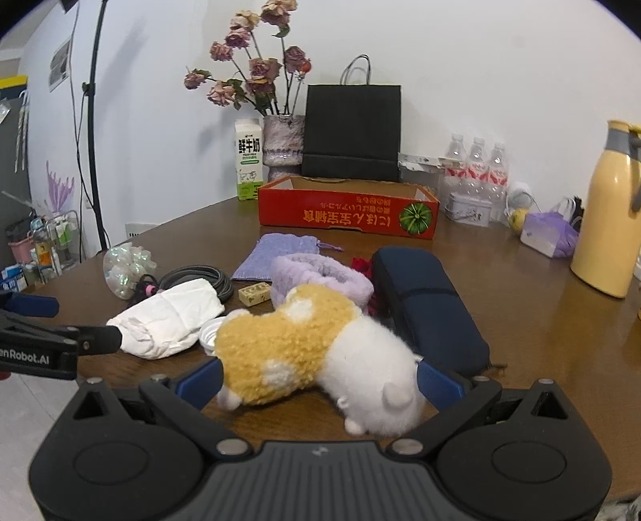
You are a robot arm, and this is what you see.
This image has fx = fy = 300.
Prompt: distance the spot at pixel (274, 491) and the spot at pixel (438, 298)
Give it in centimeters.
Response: 21.2 cm.

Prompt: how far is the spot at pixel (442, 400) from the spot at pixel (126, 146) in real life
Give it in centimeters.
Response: 148.0 cm.

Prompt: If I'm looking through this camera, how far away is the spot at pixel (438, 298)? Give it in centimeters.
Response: 22.7 cm.

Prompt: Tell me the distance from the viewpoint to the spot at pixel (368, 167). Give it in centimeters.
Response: 69.5 cm.

